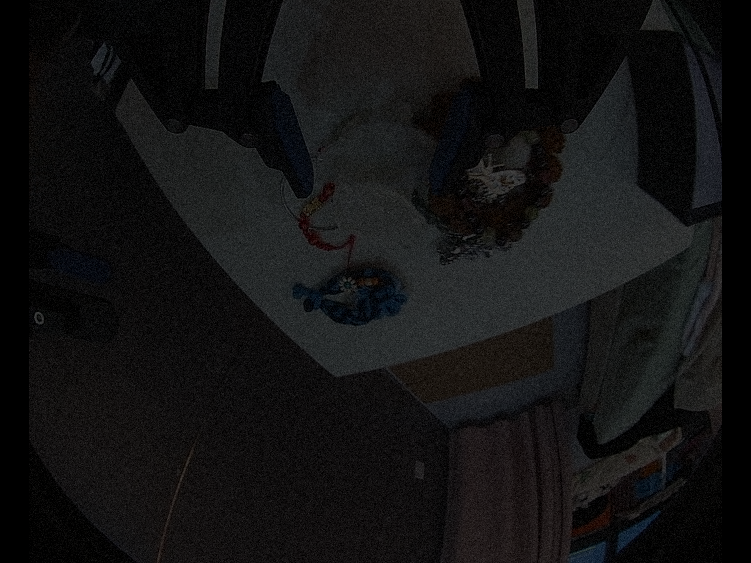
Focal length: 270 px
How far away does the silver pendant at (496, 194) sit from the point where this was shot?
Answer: The distance from the camera to the silver pendant at (496, 194) comes out to 5.2 in.
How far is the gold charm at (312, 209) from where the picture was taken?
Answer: The estimated depth of the gold charm at (312, 209) from the camera is 6.6 in.
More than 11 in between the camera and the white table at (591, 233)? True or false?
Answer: False.
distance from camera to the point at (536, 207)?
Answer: From the viewpoint of this photo, the point at (536, 207) is 5.0 in away.
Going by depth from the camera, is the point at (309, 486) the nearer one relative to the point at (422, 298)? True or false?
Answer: False.
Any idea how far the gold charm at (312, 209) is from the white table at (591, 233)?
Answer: The 3D distance between the gold charm at (312, 209) and the white table at (591, 233) comes to 8.0 in.
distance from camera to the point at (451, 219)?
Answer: The distance from the camera to the point at (451, 219) comes out to 5.7 in.
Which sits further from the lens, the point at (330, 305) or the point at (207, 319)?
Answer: Of the point at (207, 319) and the point at (330, 305), the more remote from the camera is the point at (207, 319).
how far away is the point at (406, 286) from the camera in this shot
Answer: The point at (406, 286) appears at a camera distance of 7.9 in.
